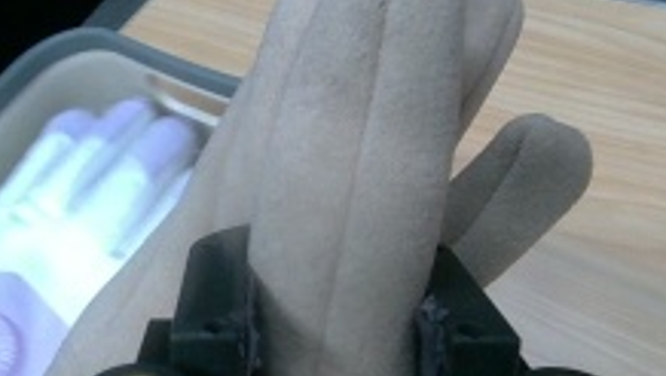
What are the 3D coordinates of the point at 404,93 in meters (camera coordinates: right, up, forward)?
(0.008, 0.011, 0.085)

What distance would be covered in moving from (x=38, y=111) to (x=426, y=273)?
0.289m

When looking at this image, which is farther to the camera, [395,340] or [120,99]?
[120,99]

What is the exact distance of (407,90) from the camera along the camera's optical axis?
0.085 metres

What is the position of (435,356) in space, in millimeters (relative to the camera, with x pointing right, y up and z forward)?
(12, -20, 80)

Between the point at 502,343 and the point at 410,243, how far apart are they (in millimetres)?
16

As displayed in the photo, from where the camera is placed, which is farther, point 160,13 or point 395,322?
point 160,13

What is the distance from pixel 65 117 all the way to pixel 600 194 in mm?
246

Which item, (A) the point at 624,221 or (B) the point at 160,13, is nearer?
(A) the point at 624,221

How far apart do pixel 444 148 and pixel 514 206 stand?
3.2 centimetres

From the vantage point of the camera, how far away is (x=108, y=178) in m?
0.272

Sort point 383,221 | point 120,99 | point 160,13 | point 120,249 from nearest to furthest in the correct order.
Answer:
point 383,221 → point 120,249 → point 120,99 → point 160,13

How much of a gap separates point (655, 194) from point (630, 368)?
0.082 meters

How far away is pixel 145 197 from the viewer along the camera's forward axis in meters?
0.268

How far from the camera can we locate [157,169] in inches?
10.95

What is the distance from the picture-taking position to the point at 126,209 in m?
0.261

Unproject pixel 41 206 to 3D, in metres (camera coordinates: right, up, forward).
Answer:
(-0.120, -0.007, 0.261)

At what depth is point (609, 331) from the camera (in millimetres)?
270

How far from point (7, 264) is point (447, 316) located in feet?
0.713

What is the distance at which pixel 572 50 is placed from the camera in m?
0.361

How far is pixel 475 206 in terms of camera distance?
117 mm

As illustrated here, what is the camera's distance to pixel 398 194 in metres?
0.085

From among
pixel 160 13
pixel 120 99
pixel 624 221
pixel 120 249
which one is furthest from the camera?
pixel 160 13
